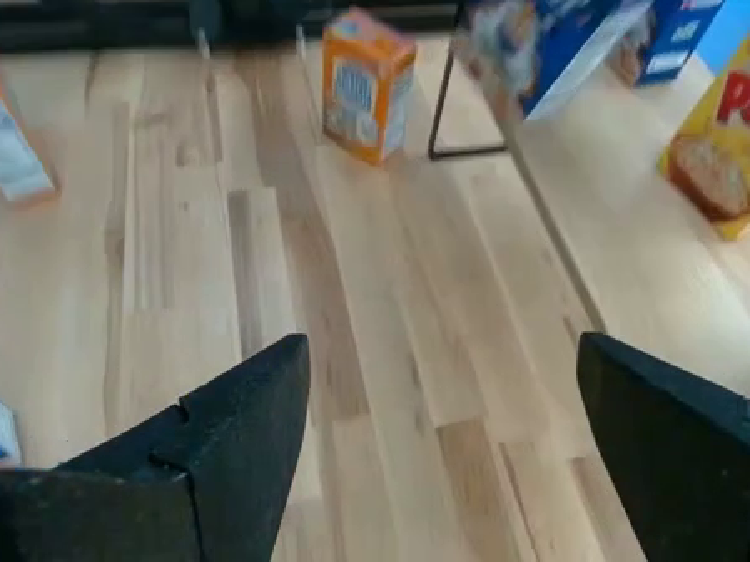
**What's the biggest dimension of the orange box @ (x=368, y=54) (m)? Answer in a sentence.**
The longest side of the orange box @ (x=368, y=54) is approximately 0.130 m.

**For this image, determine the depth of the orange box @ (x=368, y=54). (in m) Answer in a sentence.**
The camera is separated from the orange box @ (x=368, y=54) by 0.449 m.

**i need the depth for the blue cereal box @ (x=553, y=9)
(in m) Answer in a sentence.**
The estimated depth of the blue cereal box @ (x=553, y=9) from the camera is 0.281 m.

